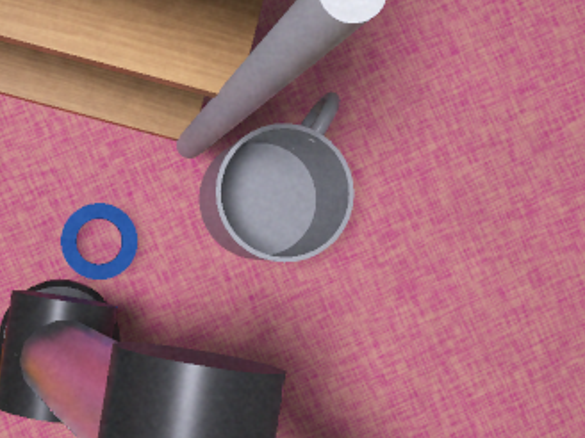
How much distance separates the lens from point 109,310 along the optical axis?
2.024 ft

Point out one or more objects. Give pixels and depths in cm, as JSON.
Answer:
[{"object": "mug", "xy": [280, 189], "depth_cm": 77.3}]

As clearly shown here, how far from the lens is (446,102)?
80.1 cm

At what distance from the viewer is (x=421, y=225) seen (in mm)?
796

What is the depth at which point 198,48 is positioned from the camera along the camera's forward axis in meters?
0.523

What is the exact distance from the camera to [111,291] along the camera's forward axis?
0.752 m

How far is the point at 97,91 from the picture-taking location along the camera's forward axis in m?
0.738
